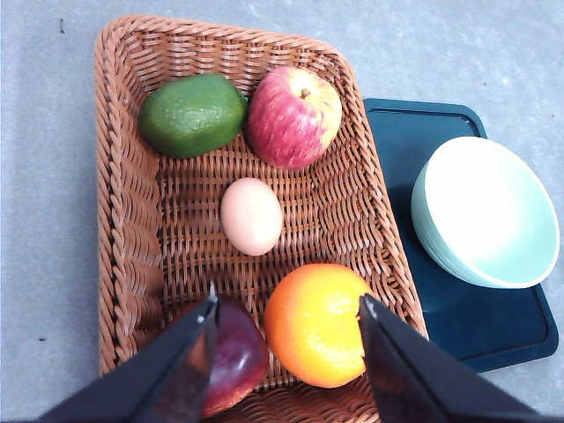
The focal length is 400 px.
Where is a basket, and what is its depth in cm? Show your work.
Pixel: (165, 246)
Edge pixels: (223, 25), (259, 324)
Span in pixels = sqrt((259 - 223)^2 + (324 - 25)^2) = 301 px
True span ≈ 23.0 cm
Depth = focal length * true span / span in pixels = 400 * 23.0 / 301 = 30.6 cm
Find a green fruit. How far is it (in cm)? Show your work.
Pixel: (195, 114)
Edge pixels: (142, 134), (243, 96)
Span in pixels = sqrt((243 - 142)^2 + (134 - 96)^2) = 108 px
True span ≈ 8.0 cm
Depth = focal length * true span / span in pixels = 400 * 8.0 / 108 = 29.6 cm
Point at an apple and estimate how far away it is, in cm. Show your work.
Pixel: (294, 109)
Edge pixels: (270, 163), (314, 74)
Span in pixels = sqrt((314 - 270)^2 + (163 - 74)^2) = 99 px
True span ≈ 7.7 cm
Depth = focal length * true span / span in pixels = 400 * 7.7 / 99 = 31.1 cm
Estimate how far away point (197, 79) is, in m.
0.285
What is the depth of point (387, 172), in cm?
39.8
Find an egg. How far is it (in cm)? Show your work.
Pixel: (251, 211)
Edge pixels: (251, 178), (251, 255)
Span in pixels = 255 - 178 = 77 px
True span ≈ 5.7 cm
Depth = focal length * true span / span in pixels = 400 * 5.7 / 77 = 29.6 cm
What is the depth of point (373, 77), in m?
0.444
